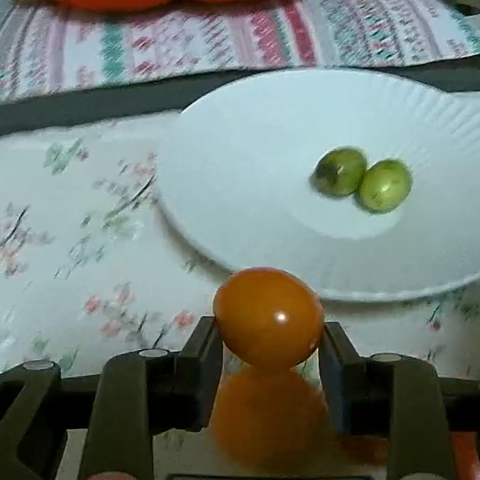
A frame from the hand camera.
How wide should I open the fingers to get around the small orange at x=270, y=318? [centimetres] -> I'd say 3.2 cm.
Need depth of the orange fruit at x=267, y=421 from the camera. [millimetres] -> The camera is 181 mm from the orange fruit at x=267, y=421.
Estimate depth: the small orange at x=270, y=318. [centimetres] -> Depth: 14.5 cm.
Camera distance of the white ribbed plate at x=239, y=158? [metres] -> Depth: 0.322 m.
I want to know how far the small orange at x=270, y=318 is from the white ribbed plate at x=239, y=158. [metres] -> It's about 0.188 m.
